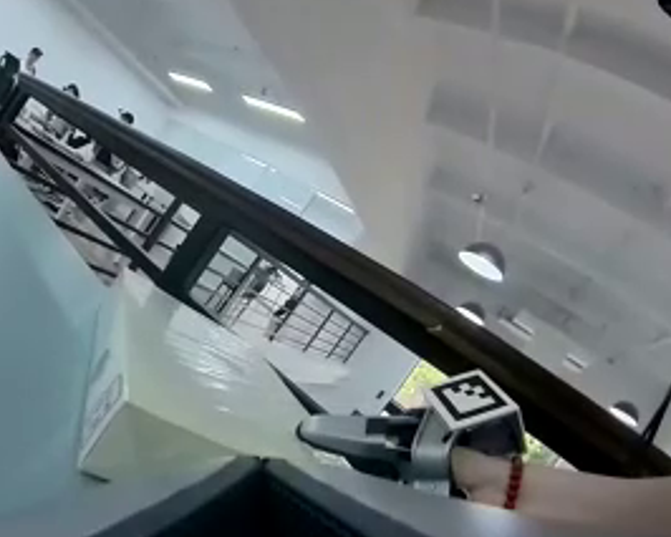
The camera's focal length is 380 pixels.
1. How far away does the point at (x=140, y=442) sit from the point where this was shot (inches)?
7.6 in
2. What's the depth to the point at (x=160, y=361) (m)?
0.265 m
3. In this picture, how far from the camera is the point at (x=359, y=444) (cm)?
29.3 cm
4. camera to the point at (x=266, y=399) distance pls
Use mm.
359 mm
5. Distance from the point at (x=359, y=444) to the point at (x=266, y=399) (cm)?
11.1 cm
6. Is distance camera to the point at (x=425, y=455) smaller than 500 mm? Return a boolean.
true
